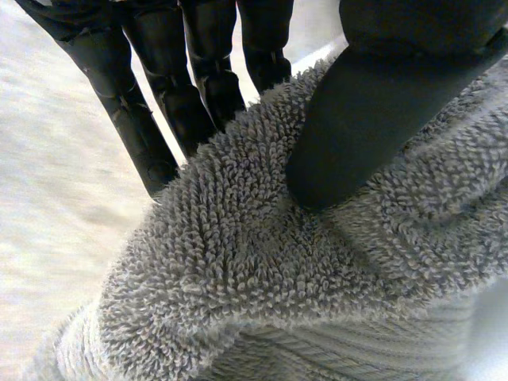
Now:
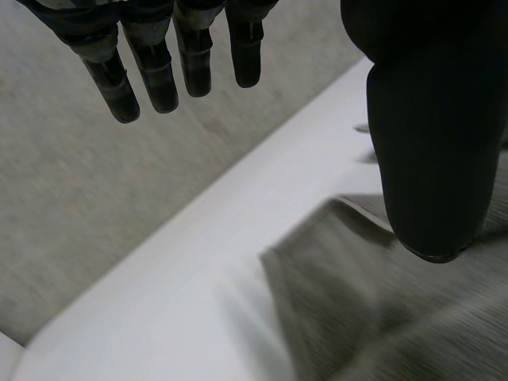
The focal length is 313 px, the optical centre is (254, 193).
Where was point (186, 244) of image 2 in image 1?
out of view
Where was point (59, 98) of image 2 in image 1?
out of view
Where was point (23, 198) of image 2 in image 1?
out of view
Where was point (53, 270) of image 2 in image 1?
out of view
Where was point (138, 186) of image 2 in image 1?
out of view
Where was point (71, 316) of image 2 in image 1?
out of view
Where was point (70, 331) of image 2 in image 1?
out of view
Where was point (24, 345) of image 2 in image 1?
out of view
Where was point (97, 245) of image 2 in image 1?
out of view
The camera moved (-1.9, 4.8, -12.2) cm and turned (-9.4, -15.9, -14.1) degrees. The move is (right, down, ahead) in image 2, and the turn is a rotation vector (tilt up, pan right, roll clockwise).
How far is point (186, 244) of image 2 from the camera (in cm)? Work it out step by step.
In image 1: out of view, so can't triangulate
Depth ≈ 53.6 cm
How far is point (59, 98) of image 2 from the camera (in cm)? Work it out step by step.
In image 1: out of view, so can't triangulate
Depth ≈ 59.6 cm
